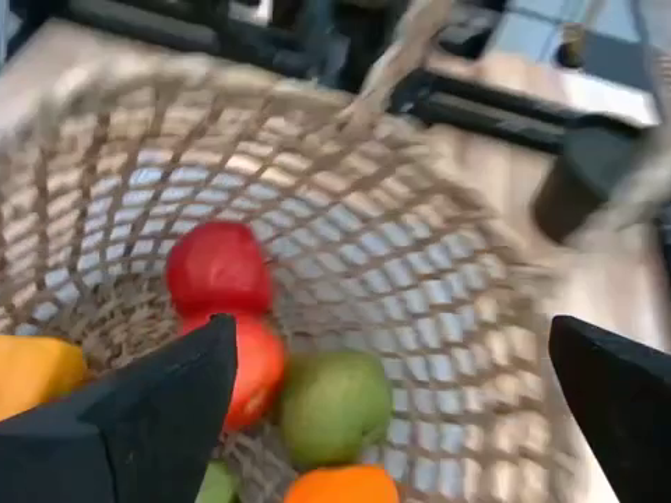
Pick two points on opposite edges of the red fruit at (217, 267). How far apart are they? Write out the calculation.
Physical span ≈ 6.6 cm
Opposite edges: (166, 270), (266, 266)
Span in pixels = √((266 - 166)² + (270 - 266)²) = 100 px
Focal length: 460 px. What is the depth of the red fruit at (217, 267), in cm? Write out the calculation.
Depth = focal length · physical span / span in pixels = 460 · 6.6 / 100 = 30.4 cm
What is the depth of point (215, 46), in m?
0.50
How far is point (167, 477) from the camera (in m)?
0.07
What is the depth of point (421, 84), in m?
0.52
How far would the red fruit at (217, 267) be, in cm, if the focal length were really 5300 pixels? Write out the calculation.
Depth = focal length · physical span / span in pixels = 5300 · 6.6 / 100 = 349.8 cm
